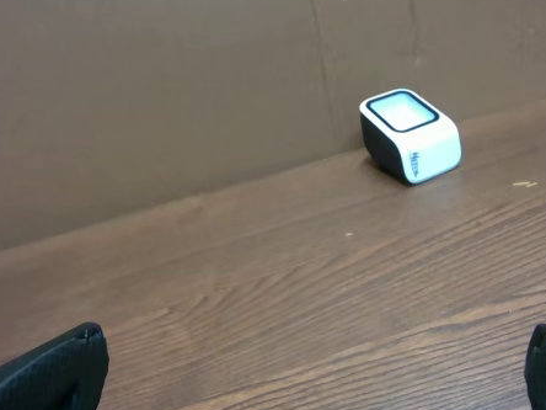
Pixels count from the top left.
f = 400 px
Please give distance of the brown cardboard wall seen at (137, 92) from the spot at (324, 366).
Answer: 45.6 cm
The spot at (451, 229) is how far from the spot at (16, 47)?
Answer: 57.9 cm
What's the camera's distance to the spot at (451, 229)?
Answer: 39.8 cm
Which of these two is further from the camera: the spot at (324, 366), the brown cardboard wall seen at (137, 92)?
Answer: the brown cardboard wall seen at (137, 92)
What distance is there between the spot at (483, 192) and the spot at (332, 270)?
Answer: 20.7 cm
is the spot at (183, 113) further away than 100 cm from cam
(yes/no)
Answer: no
